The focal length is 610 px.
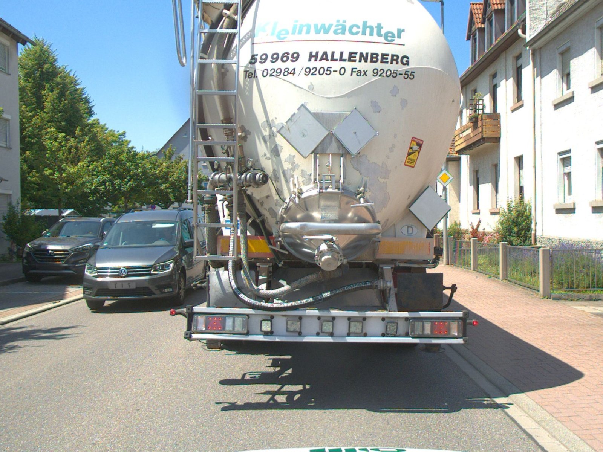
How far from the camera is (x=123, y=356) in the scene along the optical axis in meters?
7.19

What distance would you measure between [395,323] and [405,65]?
81.3 inches

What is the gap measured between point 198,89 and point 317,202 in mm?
1463

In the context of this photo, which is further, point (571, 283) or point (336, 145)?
point (571, 283)

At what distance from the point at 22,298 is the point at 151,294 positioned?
353 centimetres

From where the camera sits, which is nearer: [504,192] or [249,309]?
[249,309]

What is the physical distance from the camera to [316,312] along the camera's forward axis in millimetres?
4997

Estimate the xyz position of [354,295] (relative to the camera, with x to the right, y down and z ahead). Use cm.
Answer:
(48, 61, 556)

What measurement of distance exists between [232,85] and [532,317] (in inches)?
248

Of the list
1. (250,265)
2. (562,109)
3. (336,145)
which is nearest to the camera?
(336,145)

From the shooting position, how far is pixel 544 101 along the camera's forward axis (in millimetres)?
18824

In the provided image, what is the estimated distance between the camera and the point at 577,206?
54.3 feet

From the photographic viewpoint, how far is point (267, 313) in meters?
5.02

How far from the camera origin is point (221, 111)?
17.7 ft

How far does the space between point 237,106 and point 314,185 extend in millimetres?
964

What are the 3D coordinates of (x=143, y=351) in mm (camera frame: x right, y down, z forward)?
(-1900, 1438, 7426)

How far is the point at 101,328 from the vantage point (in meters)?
9.46

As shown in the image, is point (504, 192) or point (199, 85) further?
point (504, 192)

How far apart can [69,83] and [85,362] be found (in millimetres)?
42194

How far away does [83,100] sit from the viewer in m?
48.6

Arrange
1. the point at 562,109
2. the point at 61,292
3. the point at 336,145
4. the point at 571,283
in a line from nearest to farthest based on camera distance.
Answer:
the point at 336,145 → the point at 571,283 → the point at 61,292 → the point at 562,109

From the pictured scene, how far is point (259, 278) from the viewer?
5.39 m

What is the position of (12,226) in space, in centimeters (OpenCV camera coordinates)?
(-1058, 3, 2274)
